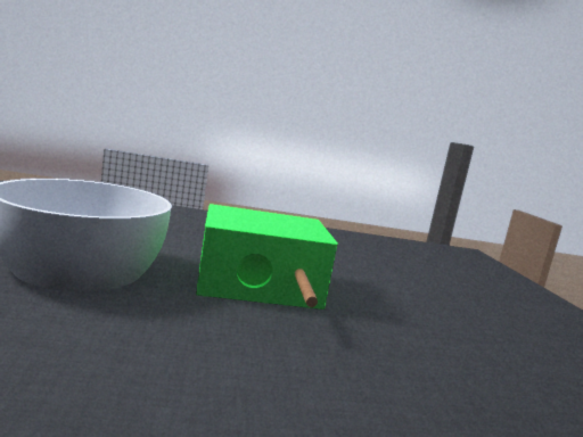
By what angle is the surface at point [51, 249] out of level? about 80°
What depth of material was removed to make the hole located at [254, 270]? about 0.4 cm
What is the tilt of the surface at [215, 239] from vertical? about 0°
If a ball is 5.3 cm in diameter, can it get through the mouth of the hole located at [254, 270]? nope
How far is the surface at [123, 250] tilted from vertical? about 10°
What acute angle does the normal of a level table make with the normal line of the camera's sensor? about 78°
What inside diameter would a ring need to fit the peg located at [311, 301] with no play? about 0.7 cm
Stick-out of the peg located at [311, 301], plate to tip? about 5.0 cm
